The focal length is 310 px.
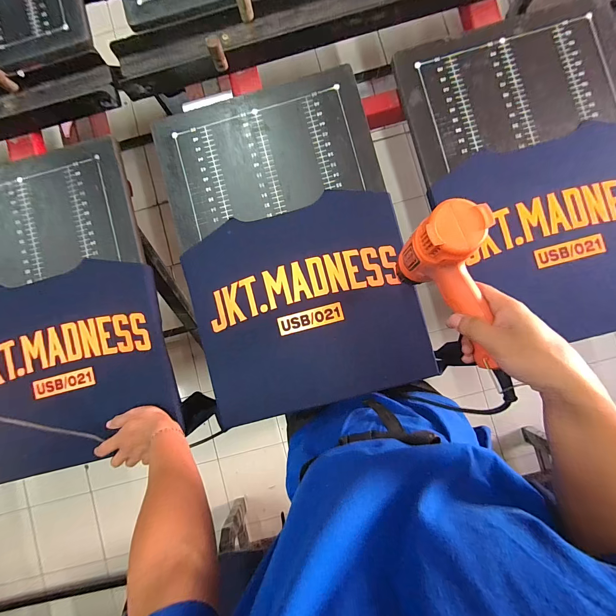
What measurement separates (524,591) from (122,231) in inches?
28.06

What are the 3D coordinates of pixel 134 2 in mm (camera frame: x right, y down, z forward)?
(-343, -606, 613)

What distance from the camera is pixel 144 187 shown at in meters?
1.472

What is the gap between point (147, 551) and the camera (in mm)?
327

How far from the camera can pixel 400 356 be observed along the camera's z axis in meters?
0.573

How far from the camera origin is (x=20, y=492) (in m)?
1.572

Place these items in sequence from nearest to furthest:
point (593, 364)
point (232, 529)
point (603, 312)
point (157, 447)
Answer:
point (157, 447)
point (603, 312)
point (232, 529)
point (593, 364)

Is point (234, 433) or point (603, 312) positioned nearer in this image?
point (603, 312)

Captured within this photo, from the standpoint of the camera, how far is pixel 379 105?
636mm

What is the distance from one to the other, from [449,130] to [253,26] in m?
0.434

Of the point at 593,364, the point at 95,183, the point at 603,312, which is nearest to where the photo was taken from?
the point at 603,312

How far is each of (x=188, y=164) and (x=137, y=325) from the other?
1.051 ft

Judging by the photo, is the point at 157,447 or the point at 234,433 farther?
the point at 234,433

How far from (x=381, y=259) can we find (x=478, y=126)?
1.017 feet

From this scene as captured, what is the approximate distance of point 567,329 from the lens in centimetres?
54.7

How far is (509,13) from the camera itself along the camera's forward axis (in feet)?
1.925

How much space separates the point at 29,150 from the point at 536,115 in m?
1.027

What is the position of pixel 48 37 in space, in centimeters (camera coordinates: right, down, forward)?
(-51.6, -53.8, 61.5)

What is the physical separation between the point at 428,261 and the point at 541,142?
0.431 meters

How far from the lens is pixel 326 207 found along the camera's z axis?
0.573 meters

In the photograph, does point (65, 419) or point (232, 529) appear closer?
point (65, 419)

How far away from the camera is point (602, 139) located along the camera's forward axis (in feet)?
1.832

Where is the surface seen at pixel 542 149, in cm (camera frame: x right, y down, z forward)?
(42.6, -28.9, 56.3)
